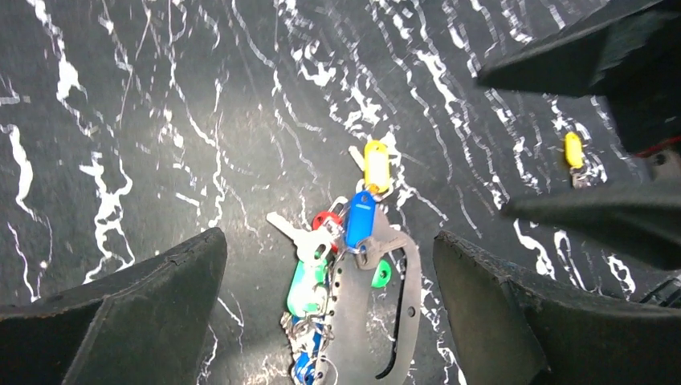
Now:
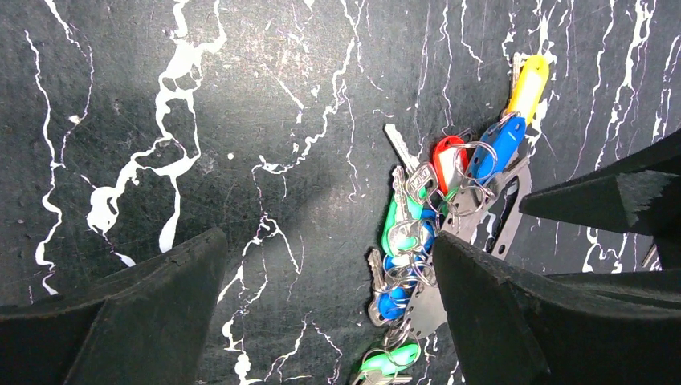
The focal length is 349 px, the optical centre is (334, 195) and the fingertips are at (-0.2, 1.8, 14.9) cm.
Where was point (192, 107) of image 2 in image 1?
[121, 230]
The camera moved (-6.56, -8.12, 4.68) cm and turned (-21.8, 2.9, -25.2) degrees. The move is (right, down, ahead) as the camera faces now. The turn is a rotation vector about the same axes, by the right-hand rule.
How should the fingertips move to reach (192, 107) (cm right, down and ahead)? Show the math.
Same point in image 1: (121, 230)
Lens distortion: small
Without the rotation = (121, 230) rotated by (21.8, -2.9, 25.2) degrees = (113, -16)
Shift in y = -16 - 107 = -123 px
Pixels from centre = -16 - 195 = -211 px
Depth = (focal length * move down - pixels from centre * move ahead) / shift = (349 * (-8.12) - (-211) * 4.68) / (-123) = (-2833.88 - (-987.48)) / (-123) = -1846.4 / (-123) = 15.0 cm
Right of the camera ≈ -6.2 cm
Down from the camera ≈ -3.9 cm
From the fingertips = (right, down, depth) - fingertips = (-6.2, -3.9, 15.0) - (-0.2, 1.8, 14.9) = (-6.0, -5.7, 0.1) cm
Between the fingers? no
